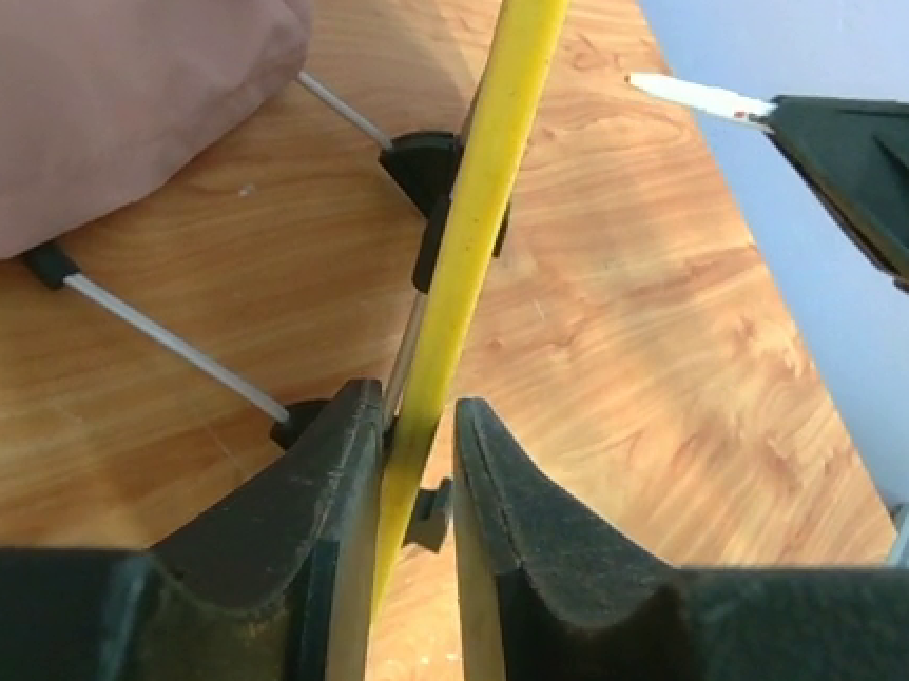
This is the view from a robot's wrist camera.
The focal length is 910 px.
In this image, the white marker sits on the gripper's right.
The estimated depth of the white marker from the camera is 32.7 centimetres.
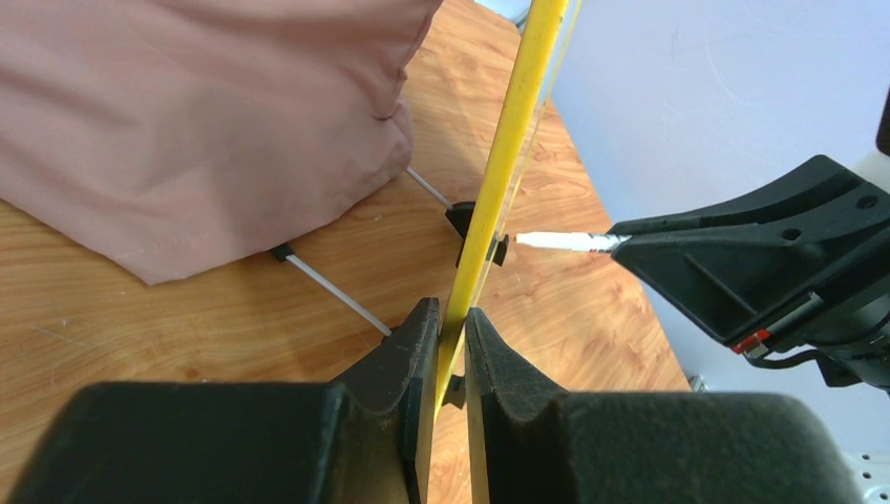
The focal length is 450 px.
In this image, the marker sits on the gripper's right.
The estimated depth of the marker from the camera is 23.4 centimetres.
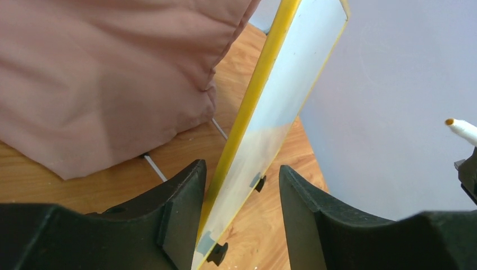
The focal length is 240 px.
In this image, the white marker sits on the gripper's right.
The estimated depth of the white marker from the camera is 12.7 centimetres.
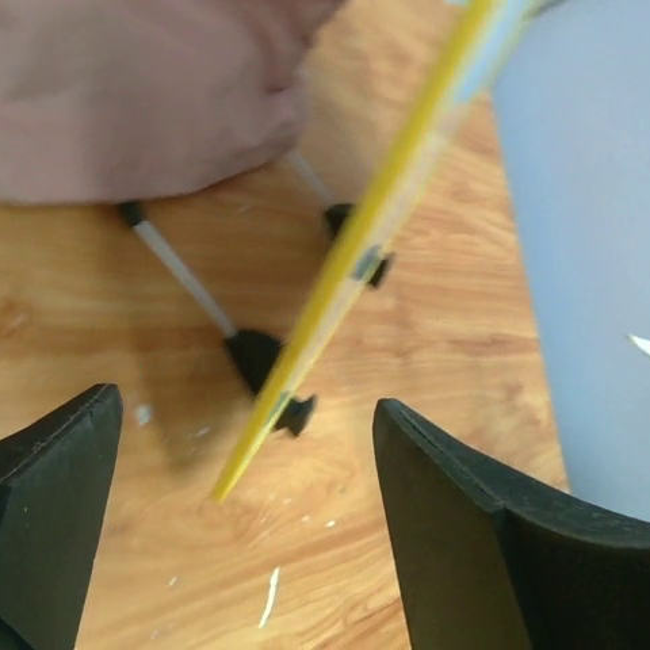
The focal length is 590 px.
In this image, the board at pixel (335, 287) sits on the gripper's right.
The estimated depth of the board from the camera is 16.2 centimetres.
